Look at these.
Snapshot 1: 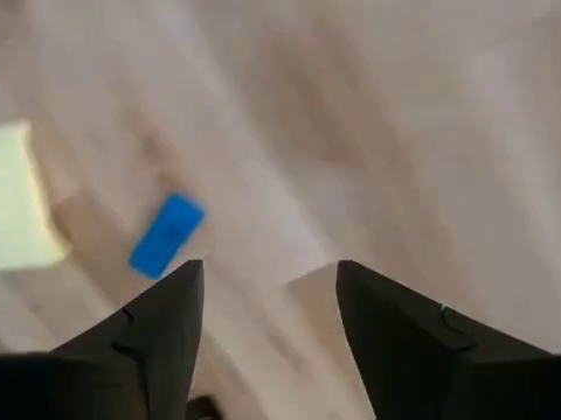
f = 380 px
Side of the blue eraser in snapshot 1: left.
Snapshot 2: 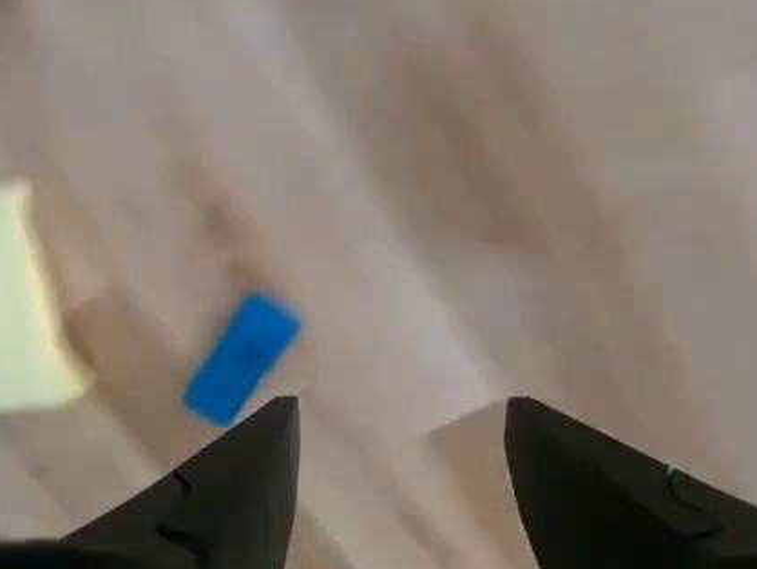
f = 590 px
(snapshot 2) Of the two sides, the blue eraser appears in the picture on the left.
